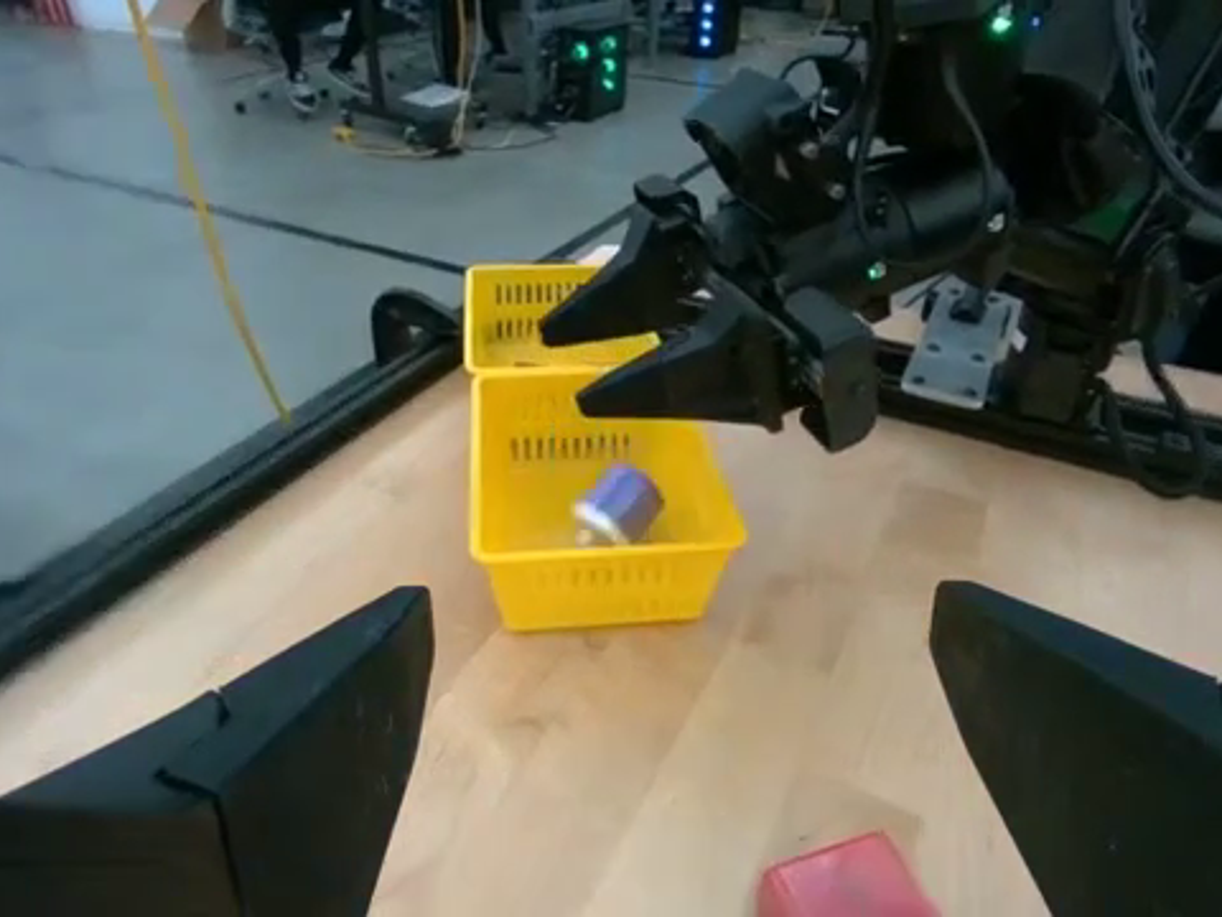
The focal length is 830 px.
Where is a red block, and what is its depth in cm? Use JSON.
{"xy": [846, 880], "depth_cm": 25.3}
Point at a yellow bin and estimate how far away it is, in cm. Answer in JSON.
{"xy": [548, 449], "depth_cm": 46.8}
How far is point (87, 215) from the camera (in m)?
3.256
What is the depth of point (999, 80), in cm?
30.8
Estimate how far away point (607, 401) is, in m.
0.323
